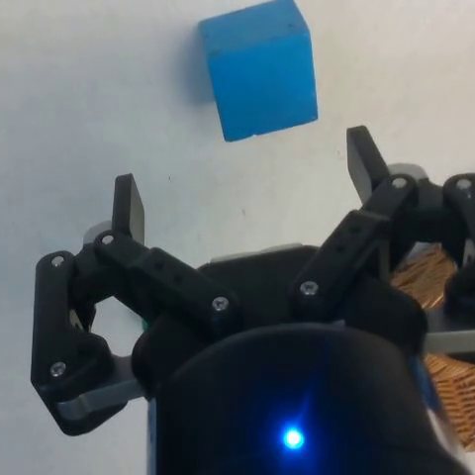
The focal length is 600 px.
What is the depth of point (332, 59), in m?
0.343
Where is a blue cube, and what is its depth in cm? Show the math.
Location: (260, 67)
Opposite edges: (211, 81), (312, 56)
Apparent span = sqrt((312 - 211)^2 + (81 - 56)^2) = 104 px
Actual span: about 4.9 cm
Distance = focal length * actual span / apparent span = 600 * 4.9 / 104 = 28.3 cm
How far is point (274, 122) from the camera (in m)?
0.311
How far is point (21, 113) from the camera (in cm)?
36.0
